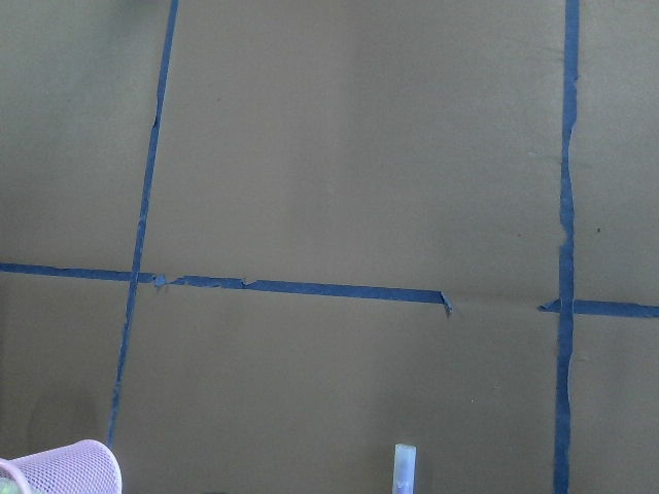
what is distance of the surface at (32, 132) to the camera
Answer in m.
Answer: 0.570
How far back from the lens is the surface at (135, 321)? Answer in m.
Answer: 0.475
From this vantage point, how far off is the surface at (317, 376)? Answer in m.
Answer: 0.405
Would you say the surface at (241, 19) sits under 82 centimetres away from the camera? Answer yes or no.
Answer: Yes
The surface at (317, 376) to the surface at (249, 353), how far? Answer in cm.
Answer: 6.8
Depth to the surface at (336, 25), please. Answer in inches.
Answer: 18.0
